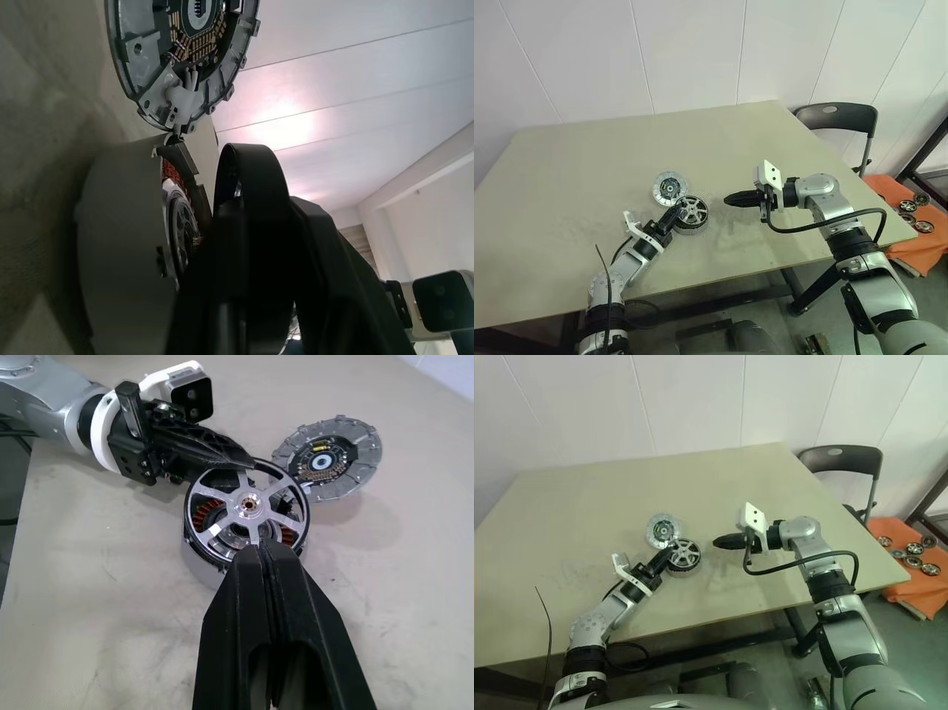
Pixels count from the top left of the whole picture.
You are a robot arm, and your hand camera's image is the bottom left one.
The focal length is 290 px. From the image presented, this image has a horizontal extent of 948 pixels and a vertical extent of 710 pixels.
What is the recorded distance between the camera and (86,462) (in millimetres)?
269

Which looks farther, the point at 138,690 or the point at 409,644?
the point at 409,644

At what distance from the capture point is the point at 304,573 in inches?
2.92

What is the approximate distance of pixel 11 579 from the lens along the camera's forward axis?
191 mm

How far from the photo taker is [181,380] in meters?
0.224

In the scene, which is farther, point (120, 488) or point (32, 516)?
point (120, 488)

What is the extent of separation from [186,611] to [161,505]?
98 mm

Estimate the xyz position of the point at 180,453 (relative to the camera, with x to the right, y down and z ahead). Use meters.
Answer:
(-0.037, -0.054, 0.200)

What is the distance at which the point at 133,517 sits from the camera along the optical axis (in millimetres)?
235

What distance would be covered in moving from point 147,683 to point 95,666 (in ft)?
0.103

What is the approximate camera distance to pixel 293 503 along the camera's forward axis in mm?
214

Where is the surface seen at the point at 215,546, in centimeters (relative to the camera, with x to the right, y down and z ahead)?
(-1.2, 0.9, 18.8)

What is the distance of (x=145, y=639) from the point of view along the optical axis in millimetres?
176

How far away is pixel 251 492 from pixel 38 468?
0.197 meters

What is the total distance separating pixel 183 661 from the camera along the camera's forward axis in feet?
0.558

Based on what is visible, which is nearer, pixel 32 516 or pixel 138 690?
pixel 138 690

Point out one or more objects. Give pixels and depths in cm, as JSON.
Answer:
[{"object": "motor housing", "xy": [203, 558], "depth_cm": 19.3}, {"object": "lid", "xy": [330, 455], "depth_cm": 24.2}, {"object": "spoked rotor", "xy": [248, 507], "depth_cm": 19.6}]

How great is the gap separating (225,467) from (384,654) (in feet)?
0.540
